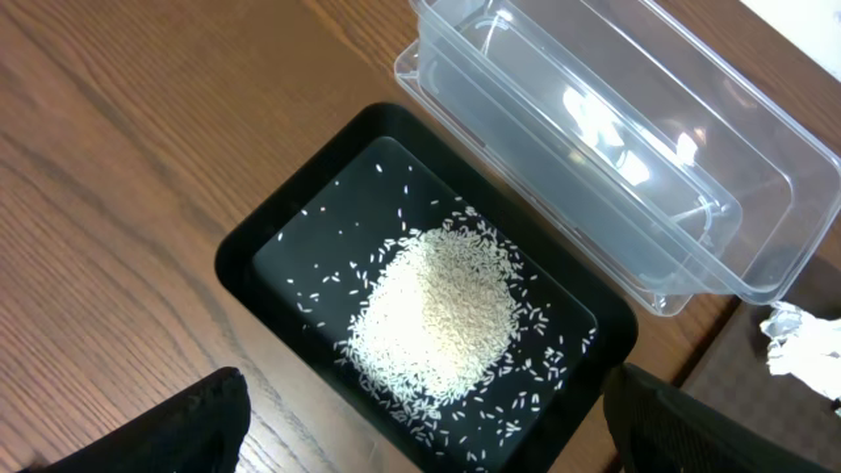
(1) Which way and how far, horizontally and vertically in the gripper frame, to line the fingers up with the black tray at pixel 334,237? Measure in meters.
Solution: Left 0.07 m / down 0.08 m.
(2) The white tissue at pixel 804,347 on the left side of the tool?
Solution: No.
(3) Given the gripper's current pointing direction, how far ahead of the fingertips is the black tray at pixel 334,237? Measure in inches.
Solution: Roughly 9 in.
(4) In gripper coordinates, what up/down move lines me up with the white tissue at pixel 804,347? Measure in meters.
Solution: Down 0.16 m.
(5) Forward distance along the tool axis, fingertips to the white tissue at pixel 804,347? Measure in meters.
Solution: Roughly 0.20 m.
